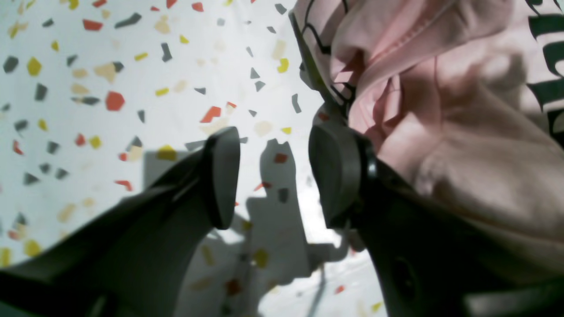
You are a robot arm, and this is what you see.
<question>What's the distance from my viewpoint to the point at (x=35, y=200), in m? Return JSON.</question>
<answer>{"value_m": 0.144}</answer>
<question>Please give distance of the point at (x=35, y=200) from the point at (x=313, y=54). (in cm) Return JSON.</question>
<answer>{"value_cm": 20.0}</answer>
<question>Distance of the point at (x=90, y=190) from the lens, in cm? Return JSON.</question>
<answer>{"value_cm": 14.8}</answer>
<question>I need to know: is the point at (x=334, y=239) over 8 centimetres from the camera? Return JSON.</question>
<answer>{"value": true}</answer>
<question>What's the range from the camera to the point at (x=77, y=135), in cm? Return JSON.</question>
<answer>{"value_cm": 15.2}</answer>
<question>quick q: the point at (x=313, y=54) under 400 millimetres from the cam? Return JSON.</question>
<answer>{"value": true}</answer>
